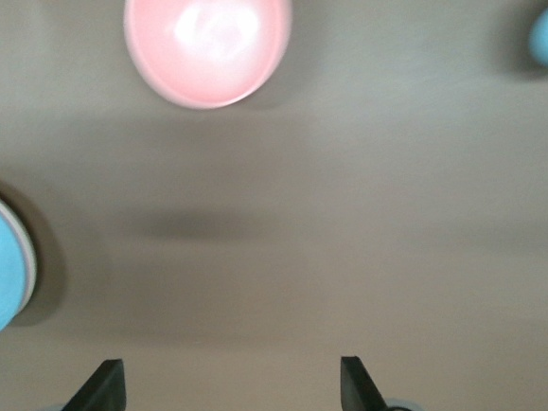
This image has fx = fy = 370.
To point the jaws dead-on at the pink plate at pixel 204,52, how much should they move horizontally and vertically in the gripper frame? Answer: Left 0.040 m, up 0.208 m.
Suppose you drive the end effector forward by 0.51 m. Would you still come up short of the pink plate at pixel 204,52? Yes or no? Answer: No.
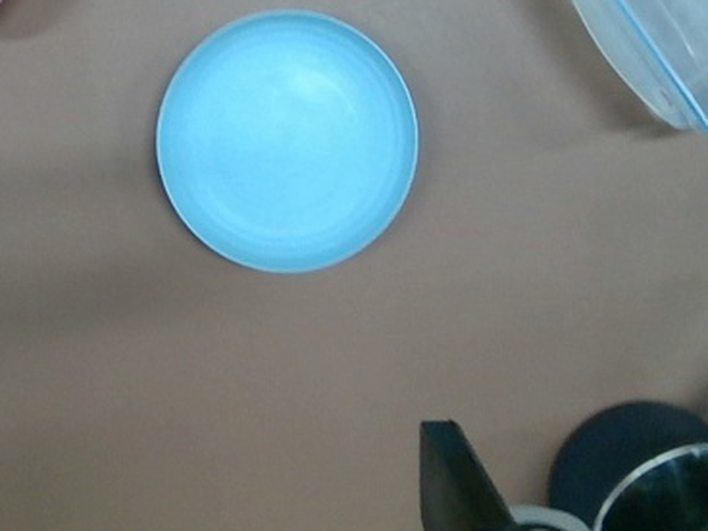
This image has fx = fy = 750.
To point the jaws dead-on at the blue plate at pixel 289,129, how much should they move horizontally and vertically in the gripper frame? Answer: Right 0.044 m, up 0.036 m.
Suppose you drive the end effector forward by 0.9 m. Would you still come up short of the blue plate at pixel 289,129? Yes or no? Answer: No.
